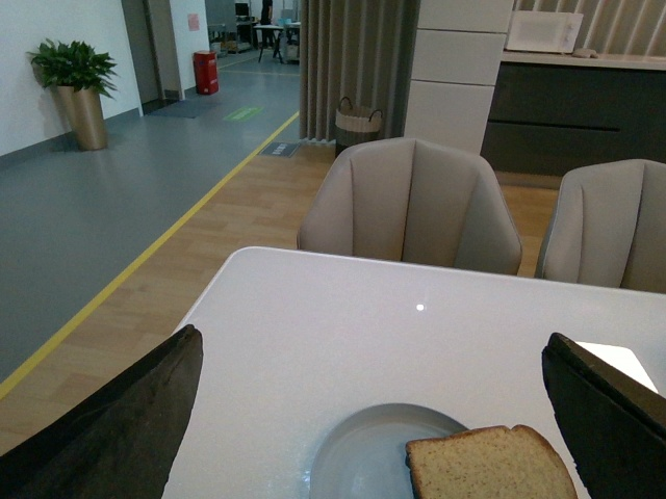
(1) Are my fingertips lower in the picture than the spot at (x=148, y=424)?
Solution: No
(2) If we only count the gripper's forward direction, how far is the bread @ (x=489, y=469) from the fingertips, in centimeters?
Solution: 16.0 centimeters
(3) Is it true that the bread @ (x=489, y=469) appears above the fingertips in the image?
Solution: No
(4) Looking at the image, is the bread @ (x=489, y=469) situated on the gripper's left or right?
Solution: Right
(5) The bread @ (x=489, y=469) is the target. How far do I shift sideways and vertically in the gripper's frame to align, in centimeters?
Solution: Right 14.1 centimeters, down 30.4 centimeters
